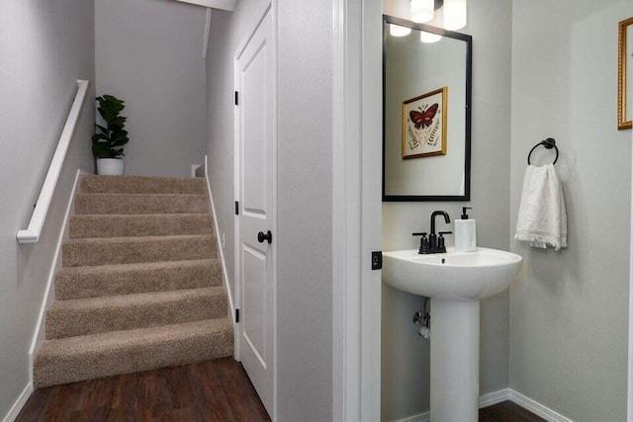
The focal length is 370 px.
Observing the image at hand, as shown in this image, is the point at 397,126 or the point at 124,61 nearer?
the point at 397,126

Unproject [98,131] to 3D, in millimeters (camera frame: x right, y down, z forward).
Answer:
(-2504, -909, 4301)

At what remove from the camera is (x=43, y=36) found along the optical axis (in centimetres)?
237

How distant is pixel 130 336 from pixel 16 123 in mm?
1404

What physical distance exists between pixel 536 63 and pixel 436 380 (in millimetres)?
1594

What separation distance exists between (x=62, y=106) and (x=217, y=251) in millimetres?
1606

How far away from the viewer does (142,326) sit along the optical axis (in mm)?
2588

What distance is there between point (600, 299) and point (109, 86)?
4929mm

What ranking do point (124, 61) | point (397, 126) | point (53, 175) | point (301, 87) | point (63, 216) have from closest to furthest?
point (301, 87) < point (397, 126) < point (53, 175) < point (63, 216) < point (124, 61)

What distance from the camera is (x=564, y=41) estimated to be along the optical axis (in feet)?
5.69

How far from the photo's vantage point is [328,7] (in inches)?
47.9

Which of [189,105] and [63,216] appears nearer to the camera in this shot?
[63,216]

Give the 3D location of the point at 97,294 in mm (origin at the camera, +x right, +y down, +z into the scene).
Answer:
(-1566, 594, 2678)

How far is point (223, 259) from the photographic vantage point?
3008 mm

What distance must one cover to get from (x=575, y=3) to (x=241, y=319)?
245 cm

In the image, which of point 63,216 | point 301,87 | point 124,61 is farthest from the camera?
point 124,61

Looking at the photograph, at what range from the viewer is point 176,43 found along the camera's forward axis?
467 centimetres

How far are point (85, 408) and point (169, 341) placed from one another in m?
0.57

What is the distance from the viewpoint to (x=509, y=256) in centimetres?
163

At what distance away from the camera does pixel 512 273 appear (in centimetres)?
146

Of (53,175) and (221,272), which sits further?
(221,272)

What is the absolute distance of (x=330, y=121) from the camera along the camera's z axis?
1.22 metres

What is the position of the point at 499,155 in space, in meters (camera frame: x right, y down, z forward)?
(0.97, -0.29, 1.97)
